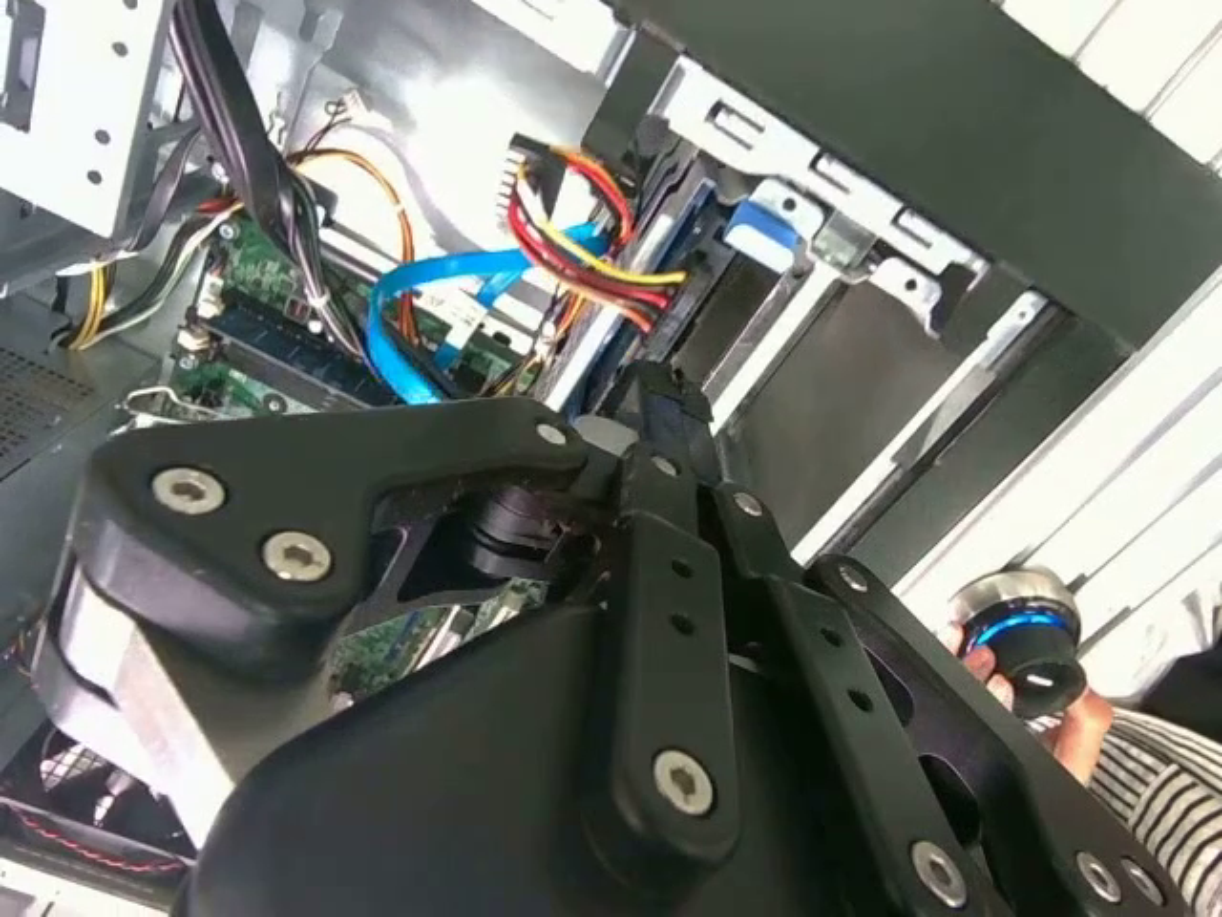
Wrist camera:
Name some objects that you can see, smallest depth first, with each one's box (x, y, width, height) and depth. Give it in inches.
blue flat cable: [367, 224, 238, 181]; 7.3 in
black cable bundle: [170, 0, 195, 357]; 9.5 in
black cable bundle: [126, 128, 74, 124]; 9.6 in
blue flat cable: [475, 271, 48, 38]; 11.5 in
green motherboard: [162, 218, 380, 481]; 13.1 in
black cable bundle: [97, 216, 111, 118]; 13.3 in

